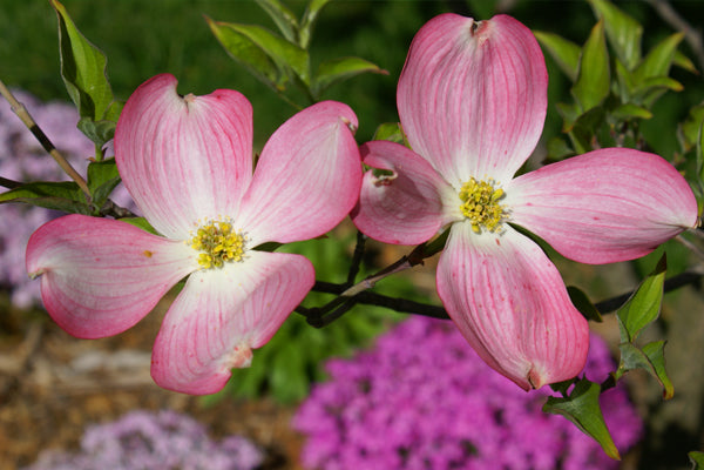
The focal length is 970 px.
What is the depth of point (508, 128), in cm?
21.5
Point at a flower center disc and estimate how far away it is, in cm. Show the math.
Location: (217, 244)
Endpoints: (190, 244), (243, 243)
Apparent size = √((243 - 190)² + (244 - 243)²) = 53 px
True size ≈ 1.2 cm
Depth = focal length × true size / apparent size = 970 × 1.2 / 53 = 22.0 cm
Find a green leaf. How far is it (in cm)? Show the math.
Location: (263, 53)
Endpoints: (205, 19), (309, 78)
Apparent size = √((309 - 205)² + (78 - 19)²) = 120 px
True size ≈ 2.9 cm
Depth = focal length × true size / apparent size = 970 × 2.9 / 120 = 23.4 cm
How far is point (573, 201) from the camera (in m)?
0.211
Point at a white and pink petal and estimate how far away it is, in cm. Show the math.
Location: (603, 205)
Endpoints: (507, 205), (695, 202)
Apparent size = √((695 - 507)² + (205 - 202)²) = 188 px
True size ≈ 4.0 cm
Depth = focal length × true size / apparent size = 970 × 4.0 / 188 = 20.6 cm
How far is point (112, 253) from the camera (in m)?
0.202
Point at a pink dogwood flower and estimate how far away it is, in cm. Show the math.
Location: (484, 194)
Endpoints: (420, 32), (586, 356)
Apparent size = √((586 - 420)² + (356 - 32)²) = 364 px
True size ≈ 7.8 cm
Depth = focal length × true size / apparent size = 970 × 7.8 / 364 = 20.8 cm
